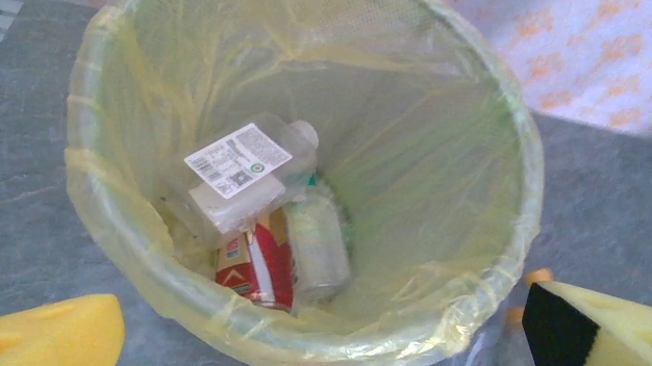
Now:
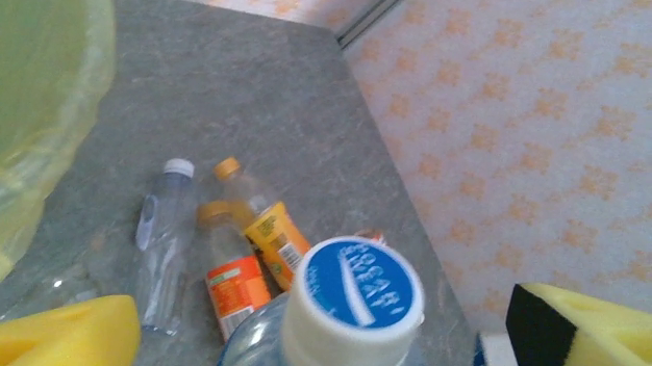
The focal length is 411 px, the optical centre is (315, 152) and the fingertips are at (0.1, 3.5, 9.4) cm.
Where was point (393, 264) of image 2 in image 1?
out of view
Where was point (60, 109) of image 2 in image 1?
[512, 243]
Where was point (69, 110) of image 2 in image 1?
[518, 245]
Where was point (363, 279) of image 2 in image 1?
out of view
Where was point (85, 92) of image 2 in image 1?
[529, 233]
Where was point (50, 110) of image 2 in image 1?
[503, 242]
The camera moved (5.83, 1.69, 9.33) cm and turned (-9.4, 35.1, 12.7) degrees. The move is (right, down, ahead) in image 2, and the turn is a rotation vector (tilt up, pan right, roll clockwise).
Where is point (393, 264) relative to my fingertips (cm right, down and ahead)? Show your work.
Match in image 1: out of view, so can't triangulate
Depth ~ 9.5 cm
Right of the camera = (x - centre x) * depth / focal length = (393 - 315) * 9.5 / 411 = 1.8 cm
Down from the camera = (y - centre y) * depth / focal length = (264 - 152) * 9.5 / 411 = 2.6 cm
Offset = (right, down, depth) - fingertips = (1.8, 2.6, 9.5) - (0.1, 3.5, 9.4) = (1.7, -0.9, 0.1) cm
If I closed now, would that point be between the fingertips? maybe
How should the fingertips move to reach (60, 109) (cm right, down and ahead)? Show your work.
Match in image 1: (512, 243)
Lens distortion: small
Corrected for the turn = (512, 243) rotated by (9.4, -35.1, -12.7) degrees = (253, 154)
Shift in x = 253 - 60 = 193 px
Pixels from centre = 253 - 315 = -62 px
Depth = (focal length * move right - pixels from centre * move ahead) / shift = (411 * 5.83 - (-62) * 9.33) / 193 = (2396.13 - (-578.46)) / 193 = 2974.59 / 193 = 15.4 cm
Right of the camera = (x - centre x) * depth / focal length = (60 - 315) * 15.4 / 411 = -9.6 cm
Down from the camera = (y - centre y) * depth / focal length = (109 - 152) * 15.4 / 411 = -1.6 cm
Offset = (right, down, depth) - fingertips = (-9.6, -1.6, 15.4) - (0.1, 3.5, 9.4) = (-9.7, -5.1, 6.0) cm
If I closed now, would that point be between the fingertips? no
